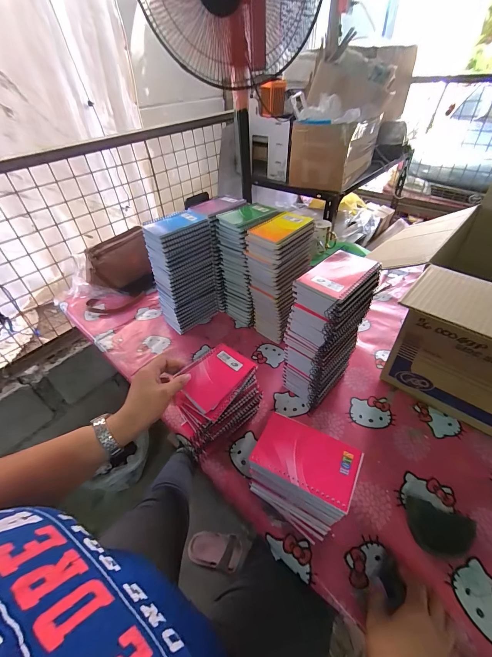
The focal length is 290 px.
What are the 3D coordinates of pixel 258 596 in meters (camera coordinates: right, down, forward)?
(0.019, 0.389, 0.415)

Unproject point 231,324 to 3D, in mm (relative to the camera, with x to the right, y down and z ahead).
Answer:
(-40, -11, 823)

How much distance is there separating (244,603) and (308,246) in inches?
25.49

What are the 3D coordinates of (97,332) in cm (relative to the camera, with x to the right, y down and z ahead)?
(-42.5, 1.1, 82.0)

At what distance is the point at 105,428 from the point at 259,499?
277mm

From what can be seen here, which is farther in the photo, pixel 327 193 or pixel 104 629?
pixel 327 193

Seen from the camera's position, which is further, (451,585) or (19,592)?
(451,585)

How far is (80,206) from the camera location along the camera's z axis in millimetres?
915

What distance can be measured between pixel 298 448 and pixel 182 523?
45.1 centimetres

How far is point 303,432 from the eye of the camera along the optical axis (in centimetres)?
40.7

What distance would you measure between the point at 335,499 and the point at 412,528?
201 mm

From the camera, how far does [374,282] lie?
486 mm

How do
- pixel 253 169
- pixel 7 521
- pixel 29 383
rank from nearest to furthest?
pixel 7 521, pixel 29 383, pixel 253 169

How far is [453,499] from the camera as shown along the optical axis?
0.464 metres

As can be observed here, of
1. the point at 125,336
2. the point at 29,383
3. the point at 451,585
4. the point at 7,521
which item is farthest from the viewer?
the point at 29,383

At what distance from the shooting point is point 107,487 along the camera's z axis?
1.132 meters

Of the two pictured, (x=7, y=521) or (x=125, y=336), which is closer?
(x=7, y=521)

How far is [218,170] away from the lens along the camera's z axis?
1253 mm

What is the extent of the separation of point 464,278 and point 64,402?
123.8 centimetres

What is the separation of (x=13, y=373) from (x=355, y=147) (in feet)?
4.664

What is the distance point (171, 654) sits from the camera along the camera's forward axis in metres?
0.207

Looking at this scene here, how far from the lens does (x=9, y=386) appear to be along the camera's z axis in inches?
37.07

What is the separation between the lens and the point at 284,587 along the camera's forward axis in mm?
417
